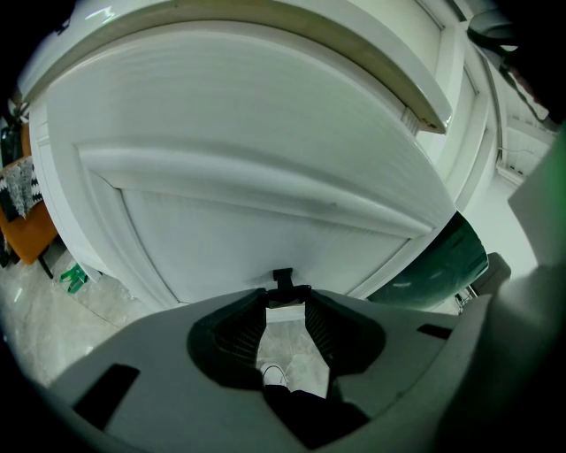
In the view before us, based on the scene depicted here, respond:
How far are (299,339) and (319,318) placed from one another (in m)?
0.484

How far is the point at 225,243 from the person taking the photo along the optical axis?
86 mm

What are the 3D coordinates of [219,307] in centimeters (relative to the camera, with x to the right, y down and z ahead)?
(-3.4, 4.5, 6.2)

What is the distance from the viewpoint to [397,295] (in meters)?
0.536

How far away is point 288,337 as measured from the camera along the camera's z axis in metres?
0.404

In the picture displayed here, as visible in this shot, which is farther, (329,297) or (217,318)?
(329,297)

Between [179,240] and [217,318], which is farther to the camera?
[179,240]

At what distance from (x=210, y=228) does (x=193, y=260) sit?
0.129 feet

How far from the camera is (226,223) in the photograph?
79 millimetres

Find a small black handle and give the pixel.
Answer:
(284,281)

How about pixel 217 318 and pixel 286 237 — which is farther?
pixel 286 237

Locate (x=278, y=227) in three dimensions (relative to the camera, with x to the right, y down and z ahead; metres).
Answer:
(-0.003, 0.002, 0.085)

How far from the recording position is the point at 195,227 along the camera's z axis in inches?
2.97

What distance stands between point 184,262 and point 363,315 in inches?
4.98

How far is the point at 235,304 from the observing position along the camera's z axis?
0.067 metres

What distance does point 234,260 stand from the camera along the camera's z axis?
0.316 feet

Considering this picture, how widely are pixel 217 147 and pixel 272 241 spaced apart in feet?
0.226

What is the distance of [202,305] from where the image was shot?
6.0 cm
